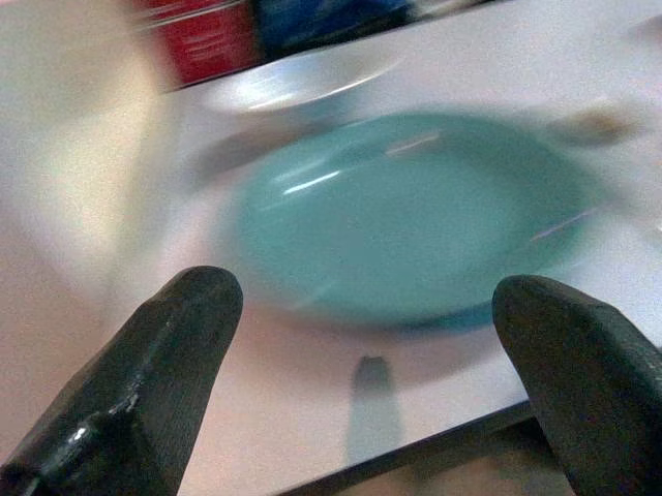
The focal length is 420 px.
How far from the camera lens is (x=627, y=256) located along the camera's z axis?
0.719ft

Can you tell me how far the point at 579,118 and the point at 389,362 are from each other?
270mm

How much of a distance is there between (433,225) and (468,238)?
0.075 ft

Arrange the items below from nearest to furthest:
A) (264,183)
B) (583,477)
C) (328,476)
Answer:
(583,477), (328,476), (264,183)

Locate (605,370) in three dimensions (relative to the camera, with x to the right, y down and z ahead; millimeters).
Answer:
(42, 19, 65)

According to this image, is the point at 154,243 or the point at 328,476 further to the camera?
the point at 154,243

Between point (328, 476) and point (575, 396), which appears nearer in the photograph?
point (575, 396)

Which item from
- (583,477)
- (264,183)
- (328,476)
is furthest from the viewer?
(264,183)

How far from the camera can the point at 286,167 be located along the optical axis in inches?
12.02

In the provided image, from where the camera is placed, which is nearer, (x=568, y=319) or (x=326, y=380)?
(x=568, y=319)

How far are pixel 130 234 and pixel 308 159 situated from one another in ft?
0.459

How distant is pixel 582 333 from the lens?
0.233ft

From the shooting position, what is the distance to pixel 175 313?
0.239 feet

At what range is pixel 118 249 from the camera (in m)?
0.280

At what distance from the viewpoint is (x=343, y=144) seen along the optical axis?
314mm

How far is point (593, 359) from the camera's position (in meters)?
0.068

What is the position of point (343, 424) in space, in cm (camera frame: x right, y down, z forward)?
(0.4, 7.8, 18.6)

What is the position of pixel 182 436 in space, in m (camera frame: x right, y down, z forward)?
(-0.026, 0.033, 0.073)

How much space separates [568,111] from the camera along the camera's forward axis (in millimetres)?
352

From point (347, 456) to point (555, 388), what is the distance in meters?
0.121

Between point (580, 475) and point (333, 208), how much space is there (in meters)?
0.225

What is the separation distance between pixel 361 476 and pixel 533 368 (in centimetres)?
12.2

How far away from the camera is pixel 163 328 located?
6.9 centimetres
